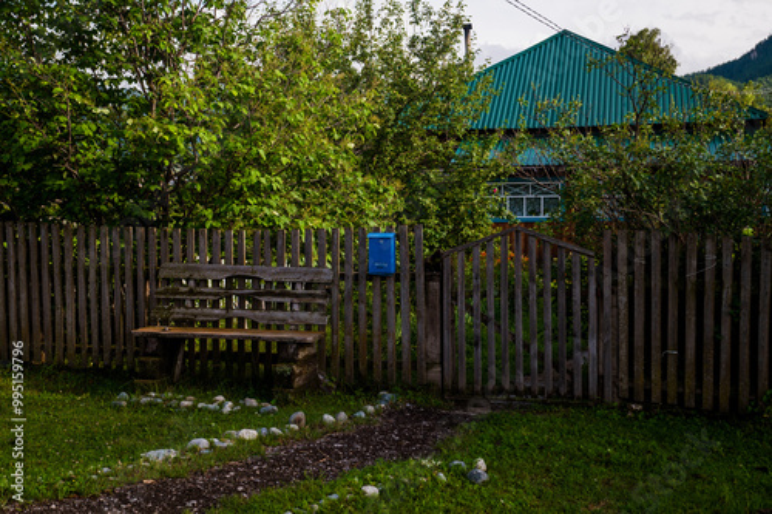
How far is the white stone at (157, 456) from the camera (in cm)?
458.0
